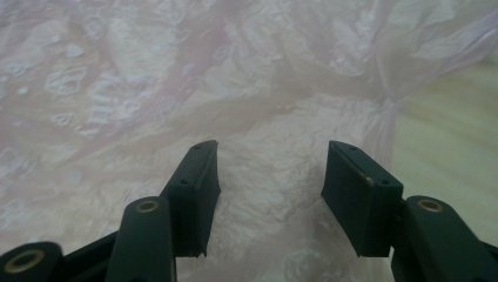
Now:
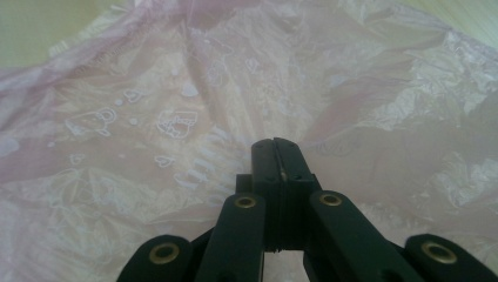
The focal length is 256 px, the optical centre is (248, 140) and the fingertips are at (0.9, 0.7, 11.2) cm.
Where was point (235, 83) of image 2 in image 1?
[117, 30]
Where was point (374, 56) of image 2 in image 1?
out of view
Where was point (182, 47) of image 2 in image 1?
[57, 14]
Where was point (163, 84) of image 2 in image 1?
[46, 51]
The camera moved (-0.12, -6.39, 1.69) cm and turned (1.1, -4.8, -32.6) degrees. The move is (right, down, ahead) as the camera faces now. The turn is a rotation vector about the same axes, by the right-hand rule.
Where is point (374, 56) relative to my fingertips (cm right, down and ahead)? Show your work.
In image 1: out of view, so can't triangulate
Depth ≈ 16.1 cm
Right of the camera = (x − centre x) × depth ÷ focal length = (374 − 248) × 16.1 ÷ 256 = 7.9 cm
Down from the camera = (y − centre y) × depth ÷ focal length = (56 − 140) × 16.1 ÷ 256 = -5.3 cm
From the fingertips = (right, down, depth) − fingertips = (7.9, -5.3, 16.1) − (0.9, 0.7, 11.2) = (7.0, -6.0, 4.9) cm
Would closing now pinch that exact spot? no
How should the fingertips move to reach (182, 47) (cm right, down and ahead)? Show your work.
In image 1: (57, 14)
Lens distortion: small
Without the rotation = (57, 14) rotated by (-1.1, 4.8, 32.6) degrees = (179, -47)
Shift in y = -47 − 47 = -94 px
Pixels from centre = -47 − 140 = -187 px
Depth = (focal length × move down − pixels from centre × move ahead) ÷ shift = (256 × (-6.39) − (-187) × 1.69) ÷ (-94) = (-1635.84 − (-316.03)) ÷ (-94) = -1319.81 ÷ (-94) = 14.0 cm
Right of the camera = (x − centre x) × depth ÷ focal length = (182 − 248) × 14.0 ÷ 256 = -3.6 cm
Down from the camera = (y − centre y) × depth ÷ focal length = (47 − 140) × 14.0 ÷ 256 = -5.1 cm
From the fingertips = (right, down, depth) − fingertips = (-3.6, -5.1, 14.0) − (0.9, 0.7, 11.2) = (-4.5, -5.8, 2.8) cm
Would closing now pinch that exact spot? no
